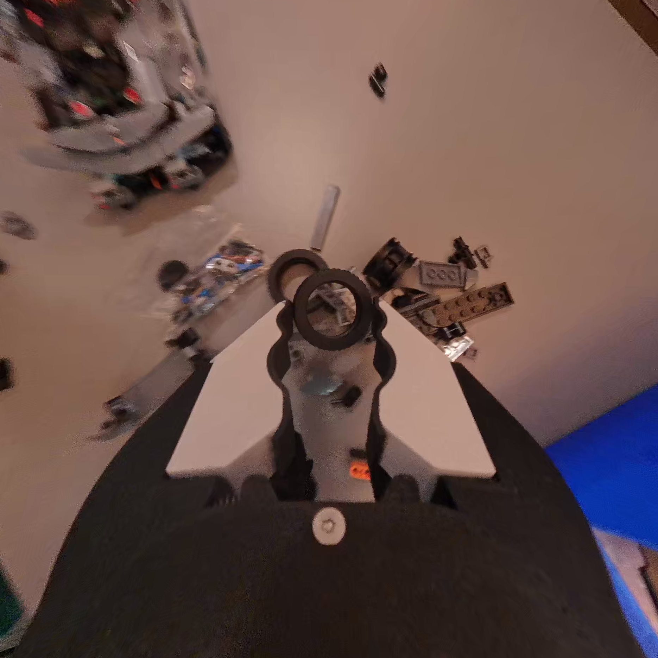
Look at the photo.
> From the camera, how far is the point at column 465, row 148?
20.3 cm
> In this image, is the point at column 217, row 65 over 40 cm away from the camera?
no
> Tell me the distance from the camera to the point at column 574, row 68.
20.4 cm
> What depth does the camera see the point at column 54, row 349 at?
20.4 cm
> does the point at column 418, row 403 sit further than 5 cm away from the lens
yes
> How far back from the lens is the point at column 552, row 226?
19.6 cm
